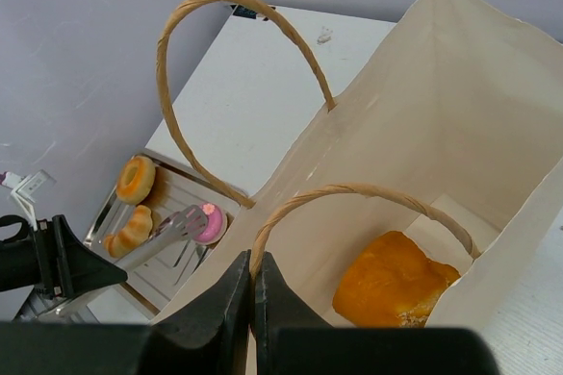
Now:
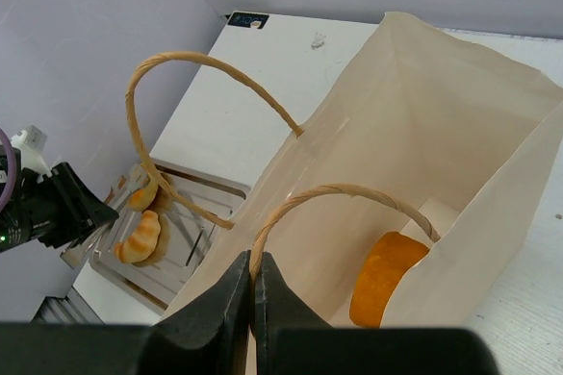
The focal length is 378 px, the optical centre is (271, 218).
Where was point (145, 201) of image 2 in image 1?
[140, 195]
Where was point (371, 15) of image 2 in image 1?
[377, 10]
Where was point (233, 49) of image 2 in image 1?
[237, 40]
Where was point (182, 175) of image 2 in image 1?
[178, 171]
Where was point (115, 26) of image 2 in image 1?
[115, 11]
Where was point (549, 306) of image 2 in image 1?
[548, 320]
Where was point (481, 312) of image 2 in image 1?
[479, 323]
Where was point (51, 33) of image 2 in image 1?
[49, 14]
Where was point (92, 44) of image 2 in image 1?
[92, 29]
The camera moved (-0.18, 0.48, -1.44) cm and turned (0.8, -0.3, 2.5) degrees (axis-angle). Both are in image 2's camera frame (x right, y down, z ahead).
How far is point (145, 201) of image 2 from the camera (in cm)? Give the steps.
Same point in image 1: (140, 195)
Lens distortion: small
Without the rotation = (140, 195) rotated by (-0.8, 0.3, -2.5) degrees = (142, 206)
Disparity in y = 206 − 201 = 5 px, too small to triangulate
Depth by eye ≈ 73.0 cm
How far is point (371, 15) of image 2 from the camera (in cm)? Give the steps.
Same point in image 1: (377, 10)
Lens distortion: small
Without the rotation = (377, 10) rotated by (-0.8, 0.3, -2.5) degrees = (369, 12)
Disparity in y = 12 − 15 = -3 px, too small to triangulate
Depth by eye ≈ 63.1 cm
